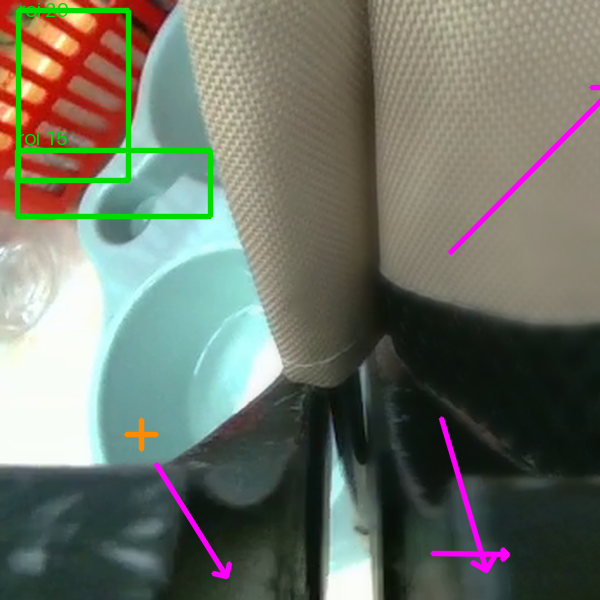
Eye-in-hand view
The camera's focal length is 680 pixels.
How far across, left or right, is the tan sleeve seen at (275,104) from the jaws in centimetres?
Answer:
left 0.7
